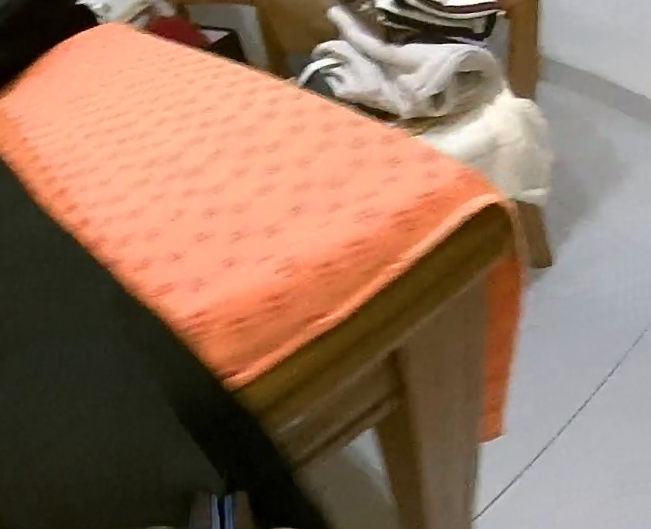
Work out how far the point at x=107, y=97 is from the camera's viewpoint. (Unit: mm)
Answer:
438
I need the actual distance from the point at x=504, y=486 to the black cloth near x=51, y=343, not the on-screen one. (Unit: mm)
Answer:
813
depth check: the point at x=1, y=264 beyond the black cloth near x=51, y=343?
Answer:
Yes.
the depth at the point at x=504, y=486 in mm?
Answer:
849
